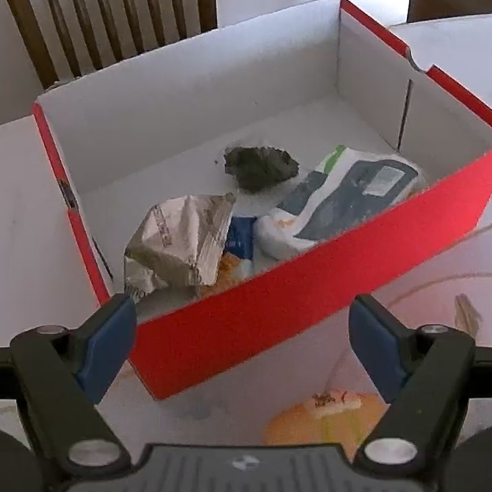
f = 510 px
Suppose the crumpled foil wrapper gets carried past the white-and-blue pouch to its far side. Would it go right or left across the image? right
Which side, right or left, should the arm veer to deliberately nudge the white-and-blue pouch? right
